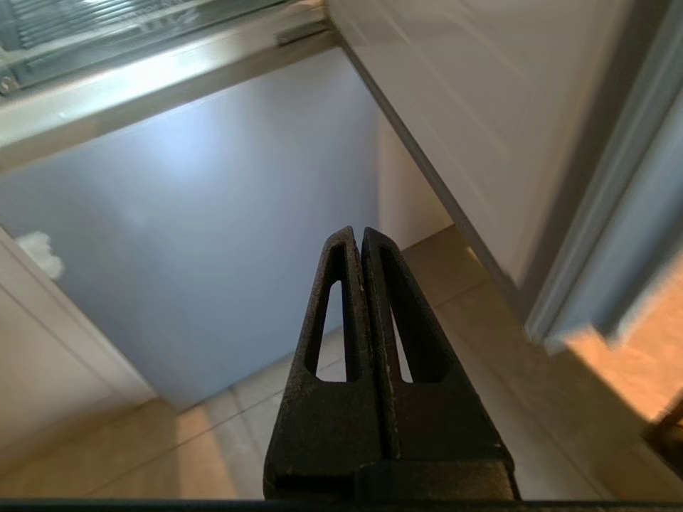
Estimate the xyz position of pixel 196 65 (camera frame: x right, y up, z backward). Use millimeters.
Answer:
(-212, 279, -669)

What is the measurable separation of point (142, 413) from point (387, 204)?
806mm

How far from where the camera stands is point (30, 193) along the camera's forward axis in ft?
1.99

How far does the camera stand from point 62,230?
0.66 metres

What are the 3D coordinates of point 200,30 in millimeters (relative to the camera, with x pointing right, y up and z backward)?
(-201, 321, -652)

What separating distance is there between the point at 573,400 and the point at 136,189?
41.03 inches

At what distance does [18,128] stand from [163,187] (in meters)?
0.20

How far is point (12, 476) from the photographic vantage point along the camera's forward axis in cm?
108.1

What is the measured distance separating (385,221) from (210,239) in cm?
40.1

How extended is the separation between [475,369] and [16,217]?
1009 mm

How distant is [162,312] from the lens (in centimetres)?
87.3

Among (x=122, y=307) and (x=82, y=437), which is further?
(x=82, y=437)

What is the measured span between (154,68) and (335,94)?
10.88 inches

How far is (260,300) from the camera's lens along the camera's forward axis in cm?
99.8

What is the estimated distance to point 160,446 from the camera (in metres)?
1.11

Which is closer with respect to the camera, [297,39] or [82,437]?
[297,39]

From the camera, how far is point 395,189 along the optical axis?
99.1 centimetres

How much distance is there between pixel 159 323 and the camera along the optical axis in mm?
889

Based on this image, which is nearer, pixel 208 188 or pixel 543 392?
pixel 208 188

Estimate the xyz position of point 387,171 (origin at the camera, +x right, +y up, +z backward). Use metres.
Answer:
(0.090, 0.172, -0.941)

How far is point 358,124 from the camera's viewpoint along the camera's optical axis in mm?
820
